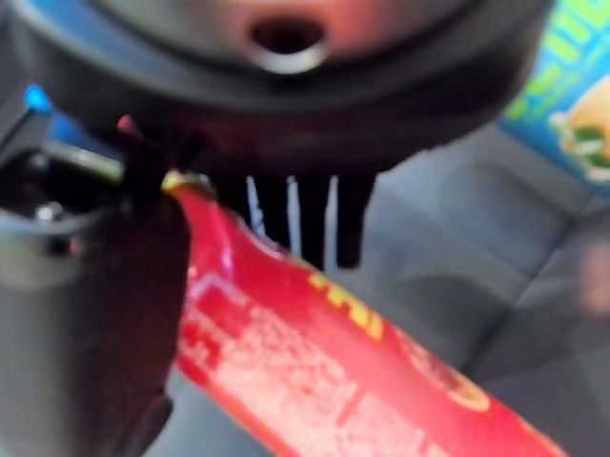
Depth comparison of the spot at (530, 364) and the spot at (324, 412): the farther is the spot at (530, 364).
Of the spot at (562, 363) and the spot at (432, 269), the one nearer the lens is the spot at (562, 363).
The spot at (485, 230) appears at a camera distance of 9 in.
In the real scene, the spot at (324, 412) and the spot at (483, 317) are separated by 8 in, point to point.
